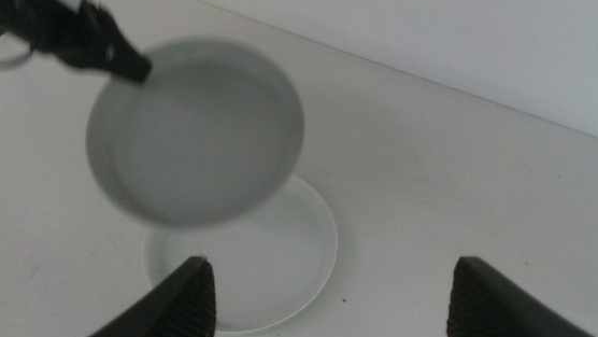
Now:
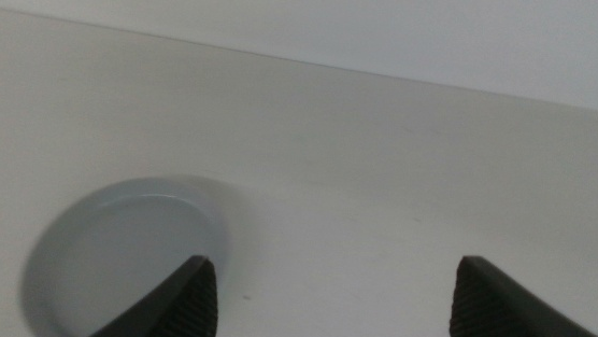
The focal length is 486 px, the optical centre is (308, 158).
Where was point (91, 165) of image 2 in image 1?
hidden
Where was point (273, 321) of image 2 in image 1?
[370, 329]
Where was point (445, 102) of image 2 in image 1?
[587, 150]
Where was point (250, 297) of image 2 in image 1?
[351, 299]
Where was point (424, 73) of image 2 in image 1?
[569, 115]
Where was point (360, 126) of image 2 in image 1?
[490, 156]
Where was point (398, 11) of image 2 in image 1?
[557, 46]
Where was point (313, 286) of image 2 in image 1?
[415, 306]
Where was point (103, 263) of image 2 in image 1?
[223, 232]
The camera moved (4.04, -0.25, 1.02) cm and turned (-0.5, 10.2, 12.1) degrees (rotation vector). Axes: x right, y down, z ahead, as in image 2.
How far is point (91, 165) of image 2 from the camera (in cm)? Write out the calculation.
Match in image 1: hidden, so can't triangulate
Depth ≈ 55.9 cm
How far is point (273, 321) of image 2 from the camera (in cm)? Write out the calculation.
Match in image 1: (370, 329)
Lens distortion: small
With the camera's turn undone = (370, 329) rotated by (0.5, -10.2, -12.1) degrees = (317, 315)
Disparity in x = 317 − 273 = 44 px
Pixels from centre = 317 − 308 = 9 px
Depth = (focal length × move right − pixels from centre × move ahead) ÷ disparity = (486 × 4.04 − 9 × 1.02) ÷ 44 = (1963.44 − 9.18) ÷ 44 = 1954.26 ÷ 44 = 44.4 cm
